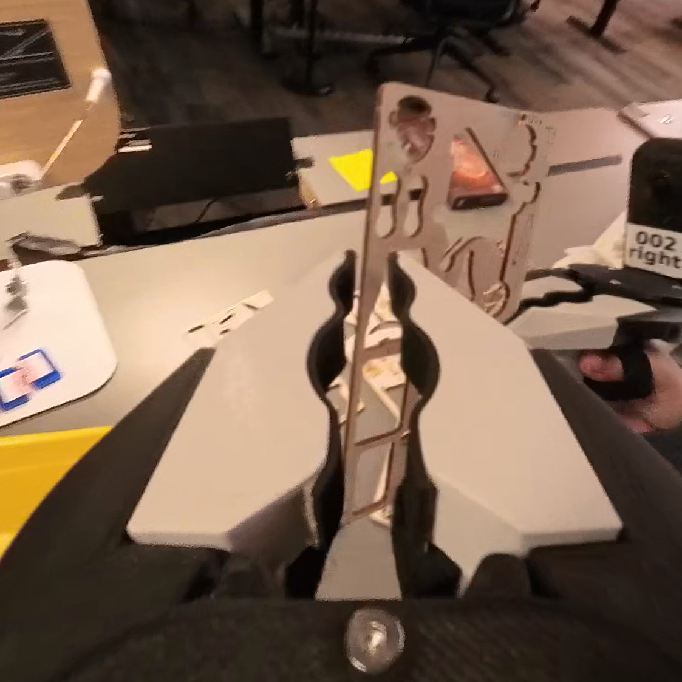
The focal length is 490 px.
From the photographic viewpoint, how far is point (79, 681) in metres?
0.05

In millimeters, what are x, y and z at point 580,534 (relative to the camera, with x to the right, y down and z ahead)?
(32, 25, 64)

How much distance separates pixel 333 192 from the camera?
0.64 metres

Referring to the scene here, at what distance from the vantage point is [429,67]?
2.52 metres

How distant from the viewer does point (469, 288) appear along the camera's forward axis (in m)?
0.20

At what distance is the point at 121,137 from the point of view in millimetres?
571

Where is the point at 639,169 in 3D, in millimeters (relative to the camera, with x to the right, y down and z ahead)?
(177, -102, 266)

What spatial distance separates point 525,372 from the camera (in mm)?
88

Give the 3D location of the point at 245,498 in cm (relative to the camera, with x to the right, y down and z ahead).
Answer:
(-1.2, 2.1, 7.1)

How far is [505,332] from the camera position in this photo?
0.322 ft

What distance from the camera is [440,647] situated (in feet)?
0.17

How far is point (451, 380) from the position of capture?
0.290ft
